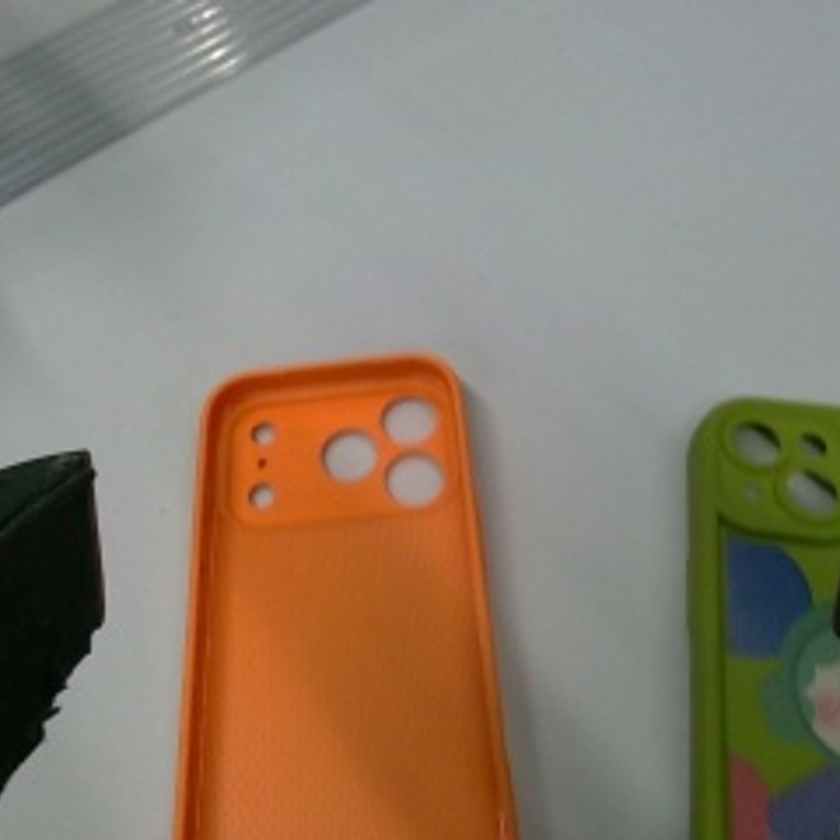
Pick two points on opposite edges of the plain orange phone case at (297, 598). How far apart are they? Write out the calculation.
Real span ≈ 7.8 cm
Edges: (194, 598), (488, 598)
Span in pixels = 488 - 194 = 294 px
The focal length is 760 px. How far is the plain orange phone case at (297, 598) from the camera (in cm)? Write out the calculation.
Distance = focal length * real span / span in pixels = 760 * 7.8 / 294 = 20.2 cm
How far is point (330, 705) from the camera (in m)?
0.187
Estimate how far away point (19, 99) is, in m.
0.340
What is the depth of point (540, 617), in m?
0.193
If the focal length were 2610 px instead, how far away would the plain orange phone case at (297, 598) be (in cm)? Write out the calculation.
Distance = focal length * real span / span in pixels = 2610 * 7.8 / 294 = 69.2 cm
